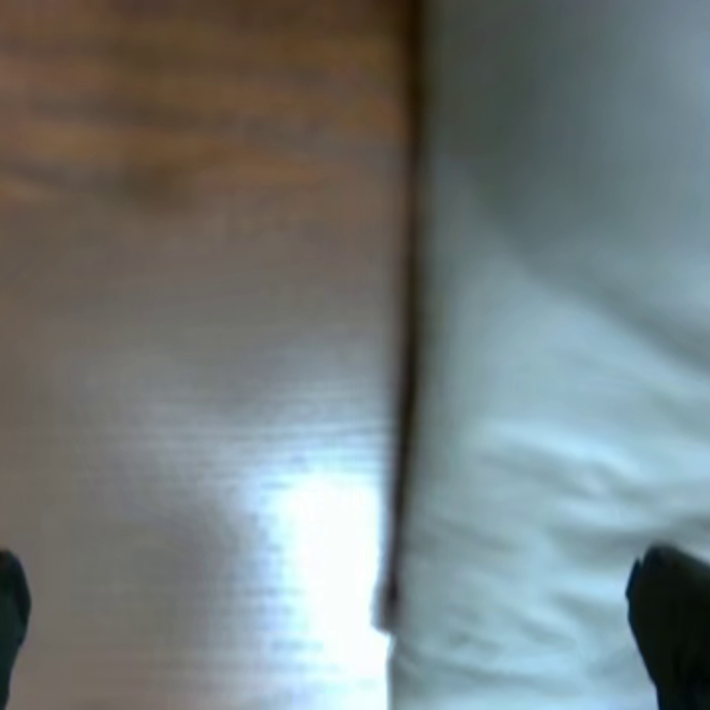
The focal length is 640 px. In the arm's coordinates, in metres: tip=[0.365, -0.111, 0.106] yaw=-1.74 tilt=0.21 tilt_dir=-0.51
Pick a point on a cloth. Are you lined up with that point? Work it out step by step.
Cloth: pixel (689, 387)
Going straight down, the gripper lands at: (300, 374)
Error right in the picture ≈ 0.130 m
Error up in the picture ≈ -0.006 m
Picture right, in the arm's axes = (cos(yaw), sin(yaw)) = (cos(-1.74), sin(-1.74)) = (-0.168, -0.986)
Picture up, in the arm's axes = (-sin(yaw), cos(yaw)) = (0.986, -0.168)
Move = error right * picture right + error up * picture up = 0.130 * (-0.168, -0.986) + (-0.006) * (0.986, -0.168) = (-0.028, -0.127) m
New position = tip + move = (0.365, -0.111) + (-0.028, -0.127) = (0.337, -0.238) m
Distance to move = sqrt((-0.028)^2 + (-0.127)^2) = 0.130 m
Lined up (within 0.02 m)? 0.130 >= 0.02, so no
